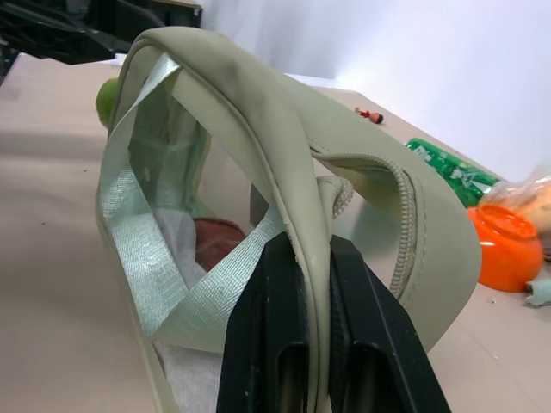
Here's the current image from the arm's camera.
What is the distance between the camera and the point at 178,231 in m? 0.221 m
Tell me which of the point at 213,276 and the point at 282,253 sits nearer to the lens. the point at 282,253
How much distance separates the camera from the point at 324,244 in m? 0.074 m
Let me know the depth of the point at 515,279. (Unit: m) 0.326 m
Please compute the straight-line distance between the point at 296,173 and the point at 178,231. (Unit: m) 0.152 m
Find the depth of the point at 296,173. (Unit: m) 0.087 m
